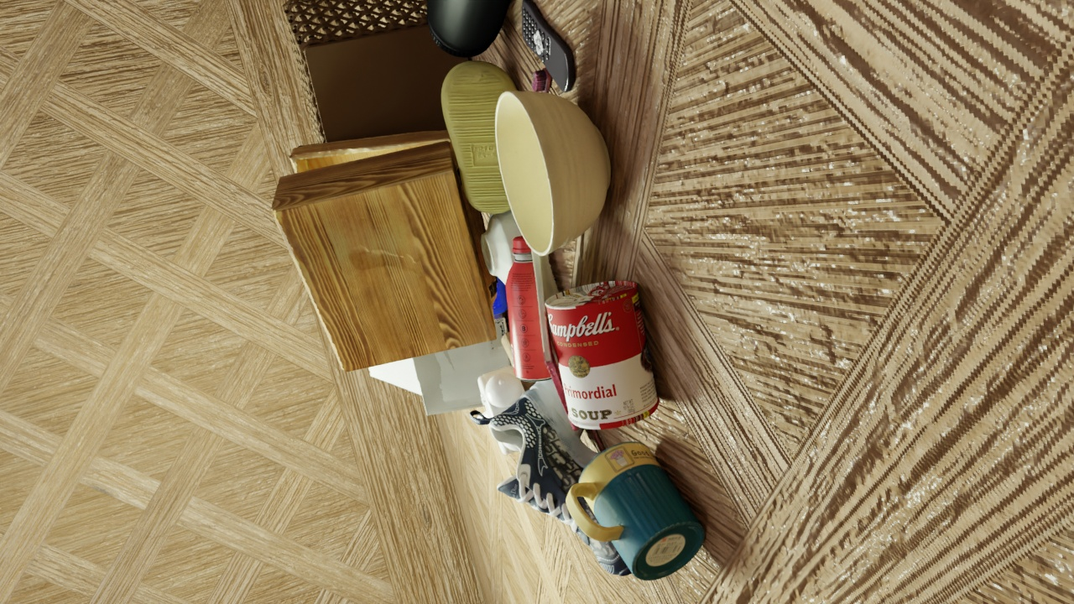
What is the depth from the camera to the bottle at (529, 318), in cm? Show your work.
Edge pixels: (512, 239), (534, 381)
Physical size across the line of sight ≈ 17.8 cm
Apparent size = √((534 − 512)² + (381 − 239)²) = 144 px
Focal length ≈ 770 px
Distance = focal length × physical size ÷ apparent size = 770 × 17.8 ÷ 144 = 95.2 cm
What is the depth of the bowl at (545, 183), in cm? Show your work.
Edge pixels: (513, 91), (547, 255)
Physical size across the line of sight ≈ 15.4 cm
Apparent size = √((547 − 513)² + (255 − 91)²) = 167 px
Distance = focal length × physical size ÷ apparent size = 770 × 15.4 ÷ 167 = 71.0 cm
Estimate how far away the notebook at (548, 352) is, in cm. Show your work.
Edge pixels: (546, 256), (564, 409)
Physical size across the line of sight ≈ 16.6 cm
Apparent size = √((564 − 546)² + (409 − 256)²) = 154 px
Distance = focal length × physical size ÷ apparent size = 770 × 16.6 ÷ 154 = 83.0 cm
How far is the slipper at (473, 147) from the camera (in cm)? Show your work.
Edge pixels: (482, 61), (475, 208)
Physical size across the line of sight ≈ 18.0 cm
Apparent size = √((482 − 475)² + (208 − 61)²) = 147 px
Distance = focal length × physical size ÷ apparent size = 770 × 18.0 ÷ 147 = 94.3 cm
